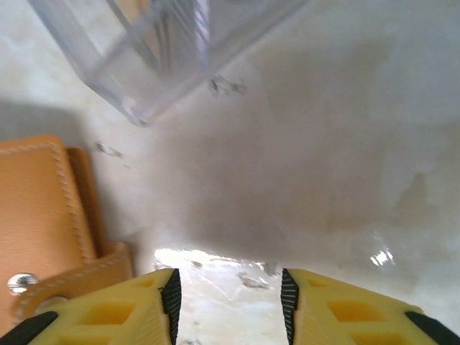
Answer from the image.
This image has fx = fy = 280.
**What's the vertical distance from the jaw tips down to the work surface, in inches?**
0.7

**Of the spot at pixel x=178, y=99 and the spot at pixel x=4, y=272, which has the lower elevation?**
spot at pixel x=178, y=99

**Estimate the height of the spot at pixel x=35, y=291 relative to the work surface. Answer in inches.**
1.3

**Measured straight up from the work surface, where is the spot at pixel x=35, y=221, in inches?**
0.7

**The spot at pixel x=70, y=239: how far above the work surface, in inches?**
0.6

